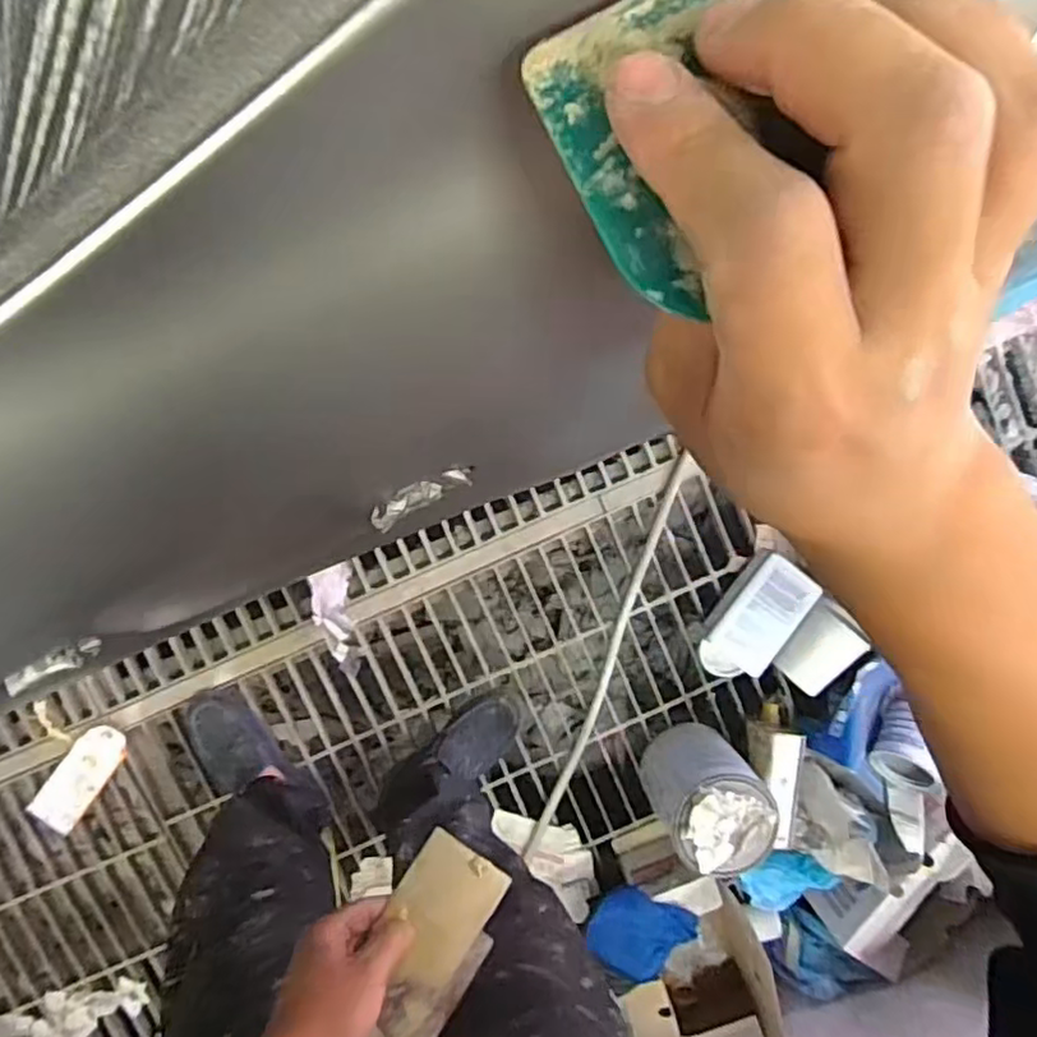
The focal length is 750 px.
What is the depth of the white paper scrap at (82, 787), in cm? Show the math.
Edges: (115, 727), (44, 826)
Physical span ~ 19.7 cm
Apparent span = sqrt((115 - 44)**2 + (826 - 727)**2) = 122 px
Depth = focal length * physical span / apparent span = 750 * 19.7 / 122 = 121.1 cm
